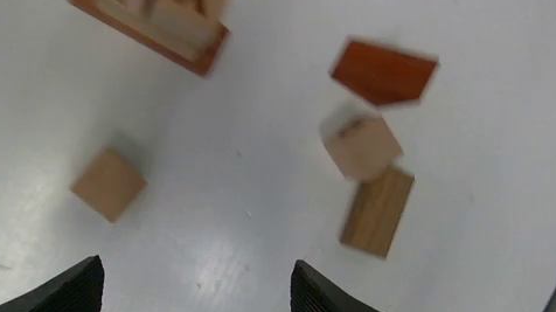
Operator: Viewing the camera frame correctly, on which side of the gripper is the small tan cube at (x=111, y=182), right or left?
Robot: left
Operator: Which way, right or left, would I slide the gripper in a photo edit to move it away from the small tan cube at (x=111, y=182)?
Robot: right
